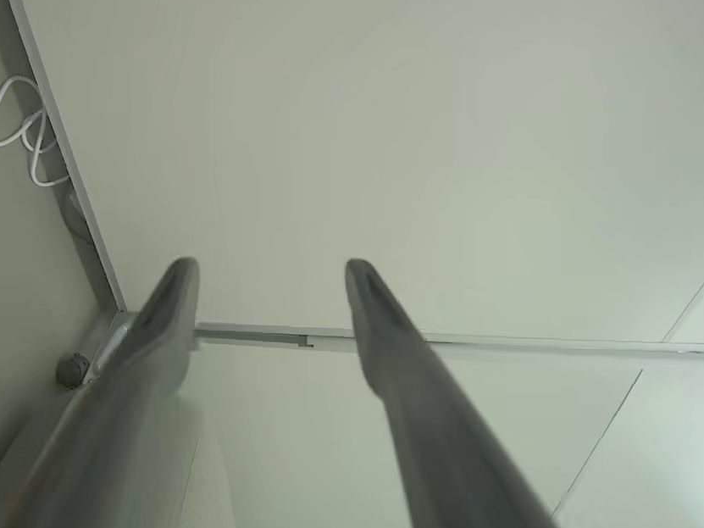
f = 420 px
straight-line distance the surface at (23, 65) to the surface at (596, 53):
90.2 cm
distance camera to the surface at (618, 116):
65.9 cm
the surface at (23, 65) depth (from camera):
61.0 cm
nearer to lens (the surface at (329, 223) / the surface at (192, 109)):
The surface at (192, 109)
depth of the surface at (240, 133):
64.8 cm
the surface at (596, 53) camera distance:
60.2 cm
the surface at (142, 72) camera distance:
57.8 cm
